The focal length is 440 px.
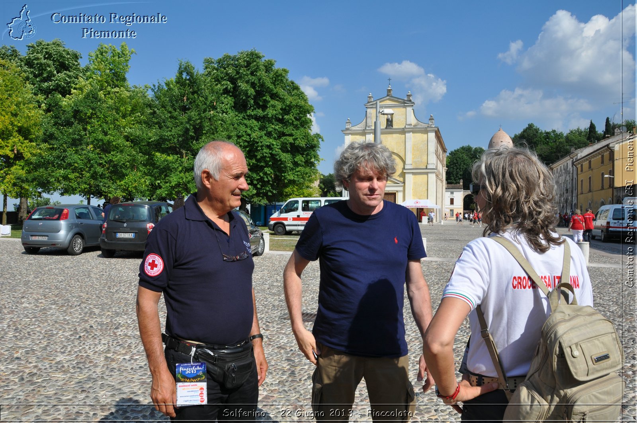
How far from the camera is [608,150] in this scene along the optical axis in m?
37.8

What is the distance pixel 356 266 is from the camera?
249 cm

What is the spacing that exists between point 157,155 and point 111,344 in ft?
59.0

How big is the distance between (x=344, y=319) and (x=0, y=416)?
118 inches

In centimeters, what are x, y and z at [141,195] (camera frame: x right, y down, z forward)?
(-1019, -89, 2547)

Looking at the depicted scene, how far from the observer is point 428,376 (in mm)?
2195

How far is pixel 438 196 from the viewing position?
73.6 m

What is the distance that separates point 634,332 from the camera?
20.2ft

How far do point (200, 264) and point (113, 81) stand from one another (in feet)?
103

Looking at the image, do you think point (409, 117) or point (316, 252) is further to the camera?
point (409, 117)

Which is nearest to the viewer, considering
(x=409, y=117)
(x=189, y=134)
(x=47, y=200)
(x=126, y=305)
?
(x=126, y=305)

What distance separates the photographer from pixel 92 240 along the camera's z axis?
50.3 ft

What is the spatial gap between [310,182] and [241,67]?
11180 mm

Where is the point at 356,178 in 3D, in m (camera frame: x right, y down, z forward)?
(0.22, -0.19, 2.57)

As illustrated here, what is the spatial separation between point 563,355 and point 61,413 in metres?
3.82

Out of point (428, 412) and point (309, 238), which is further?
point (428, 412)

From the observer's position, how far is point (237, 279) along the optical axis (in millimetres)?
2338

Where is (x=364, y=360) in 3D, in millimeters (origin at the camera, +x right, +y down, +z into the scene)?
(256, 830, 2471)

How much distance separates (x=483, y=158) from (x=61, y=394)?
13.6 ft

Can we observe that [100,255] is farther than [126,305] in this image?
Yes

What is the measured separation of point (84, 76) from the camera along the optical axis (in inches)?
1362

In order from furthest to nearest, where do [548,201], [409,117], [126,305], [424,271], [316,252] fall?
[409,117], [424,271], [126,305], [316,252], [548,201]

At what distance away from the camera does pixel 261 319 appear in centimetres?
677
